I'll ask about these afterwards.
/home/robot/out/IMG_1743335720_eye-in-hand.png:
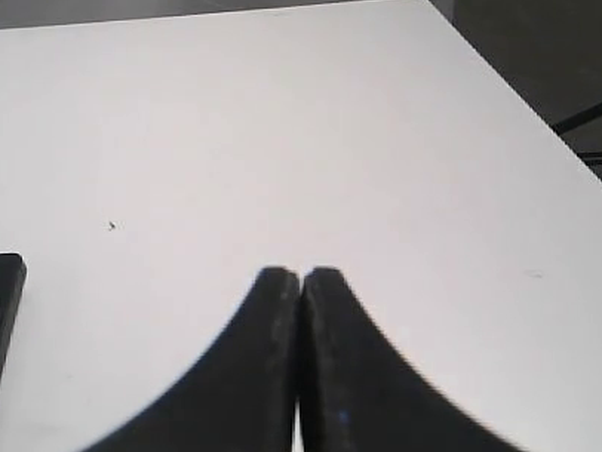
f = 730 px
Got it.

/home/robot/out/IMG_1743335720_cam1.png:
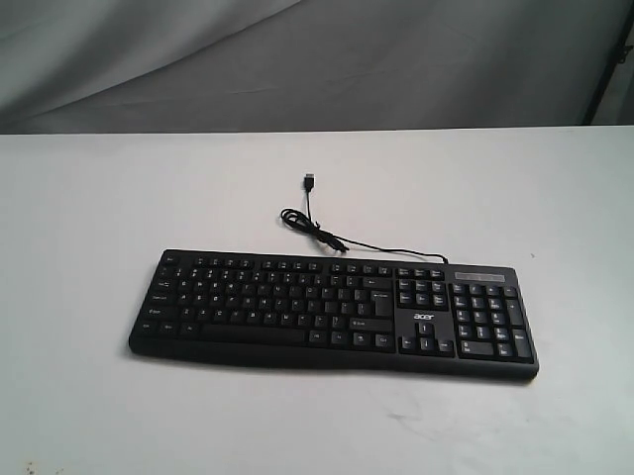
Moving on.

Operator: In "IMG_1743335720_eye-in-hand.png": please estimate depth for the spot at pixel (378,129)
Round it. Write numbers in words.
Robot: Forty-eight centimetres
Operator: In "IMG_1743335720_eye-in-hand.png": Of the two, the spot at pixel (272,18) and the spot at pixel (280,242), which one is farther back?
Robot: The spot at pixel (272,18)
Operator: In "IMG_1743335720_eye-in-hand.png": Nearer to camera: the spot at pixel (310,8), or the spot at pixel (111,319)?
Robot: The spot at pixel (111,319)
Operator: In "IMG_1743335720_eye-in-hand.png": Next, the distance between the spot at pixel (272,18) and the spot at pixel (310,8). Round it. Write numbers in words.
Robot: Four centimetres
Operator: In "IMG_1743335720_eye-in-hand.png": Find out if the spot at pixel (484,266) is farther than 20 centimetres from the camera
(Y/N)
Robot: Y
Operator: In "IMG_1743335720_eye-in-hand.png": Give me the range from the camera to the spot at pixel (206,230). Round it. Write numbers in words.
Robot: Forty centimetres
